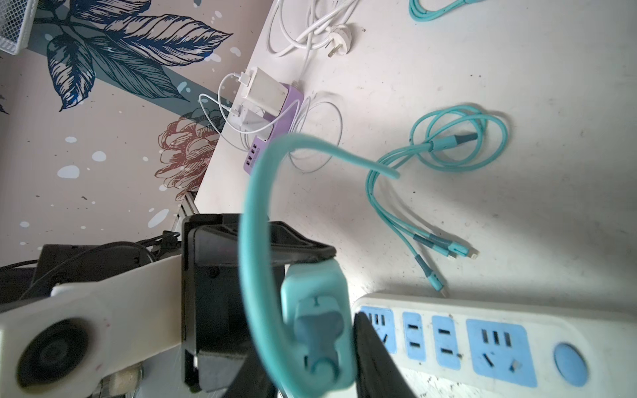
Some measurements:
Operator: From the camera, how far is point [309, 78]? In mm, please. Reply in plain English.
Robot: The z-distance from the camera to point [309, 78] is 387 mm.
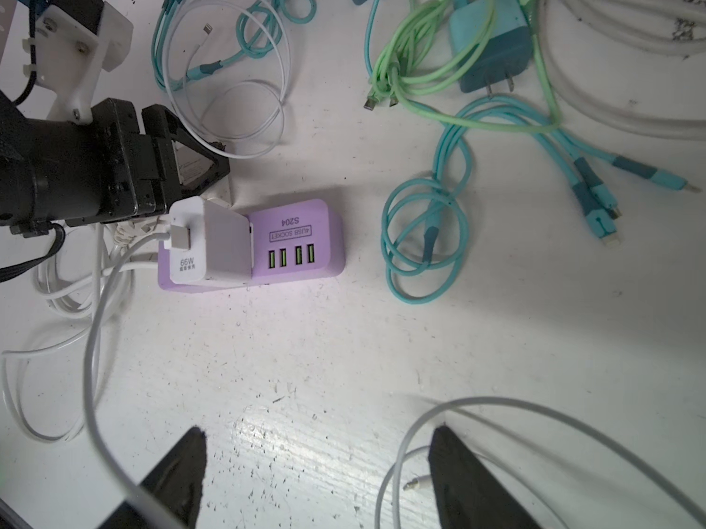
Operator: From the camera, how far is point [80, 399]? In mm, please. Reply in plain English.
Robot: The z-distance from the camera to point [80, 399] is 304 mm.
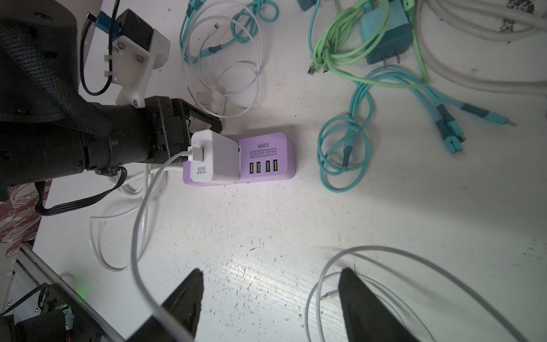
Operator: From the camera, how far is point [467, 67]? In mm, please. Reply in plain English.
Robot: The z-distance from the camera to point [467, 67] is 187 mm.
